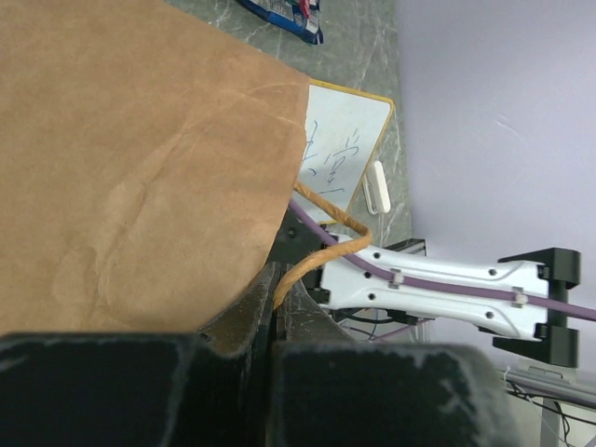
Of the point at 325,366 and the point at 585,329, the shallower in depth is the point at 325,366.
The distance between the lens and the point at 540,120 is 708 mm.
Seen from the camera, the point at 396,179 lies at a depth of 823 mm.
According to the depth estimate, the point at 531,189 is 736 mm from the camera.
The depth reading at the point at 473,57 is 774 mm.
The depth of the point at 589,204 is 675 mm.
